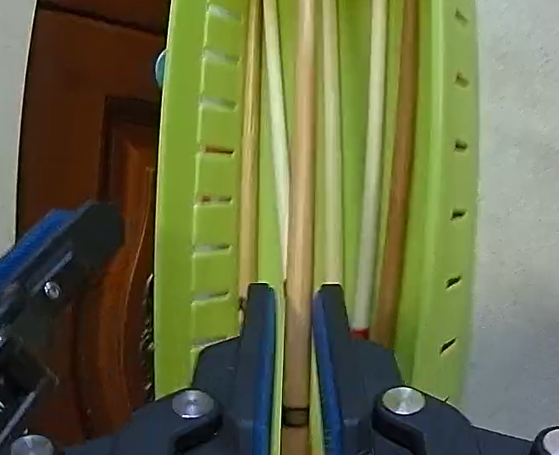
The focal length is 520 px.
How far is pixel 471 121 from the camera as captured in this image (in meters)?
0.155

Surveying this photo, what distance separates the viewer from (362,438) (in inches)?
3.06

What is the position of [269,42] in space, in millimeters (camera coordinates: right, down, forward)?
(-4, -79, 215)

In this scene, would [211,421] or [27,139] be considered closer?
[211,421]

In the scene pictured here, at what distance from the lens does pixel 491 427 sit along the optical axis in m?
0.164

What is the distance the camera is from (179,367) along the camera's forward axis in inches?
8.38

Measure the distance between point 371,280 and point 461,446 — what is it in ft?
0.399

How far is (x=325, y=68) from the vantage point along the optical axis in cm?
19.7

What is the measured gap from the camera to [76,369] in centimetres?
34.2

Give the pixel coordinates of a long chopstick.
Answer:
(303,102)

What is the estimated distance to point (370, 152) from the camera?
0.612 ft

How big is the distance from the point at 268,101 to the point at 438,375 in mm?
136

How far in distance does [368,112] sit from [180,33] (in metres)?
0.083

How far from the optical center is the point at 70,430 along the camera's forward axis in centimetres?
34.0

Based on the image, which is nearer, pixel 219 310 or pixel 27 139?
pixel 219 310

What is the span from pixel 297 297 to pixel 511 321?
82 millimetres

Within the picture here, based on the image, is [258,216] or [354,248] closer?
[354,248]

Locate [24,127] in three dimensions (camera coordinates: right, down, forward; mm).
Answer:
(-159, -59, 292)

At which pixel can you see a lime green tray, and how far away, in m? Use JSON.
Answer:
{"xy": [445, 18], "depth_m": 0.126}
